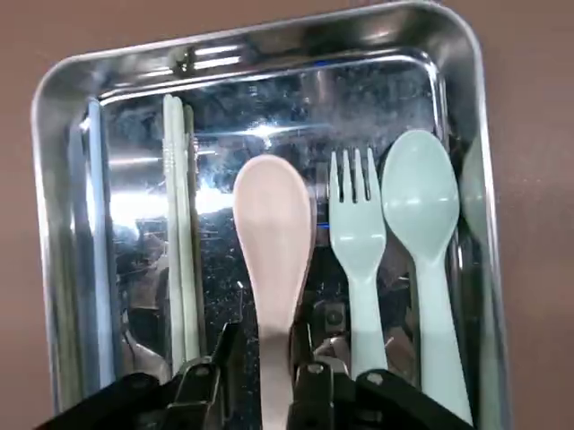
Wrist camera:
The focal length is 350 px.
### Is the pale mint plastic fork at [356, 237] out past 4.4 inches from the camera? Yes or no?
yes

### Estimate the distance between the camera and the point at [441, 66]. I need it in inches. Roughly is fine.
6

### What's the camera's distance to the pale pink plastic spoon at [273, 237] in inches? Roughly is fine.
6

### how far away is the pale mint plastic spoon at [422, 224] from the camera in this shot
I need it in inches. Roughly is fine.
6

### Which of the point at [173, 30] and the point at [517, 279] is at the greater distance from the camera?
point at [173, 30]

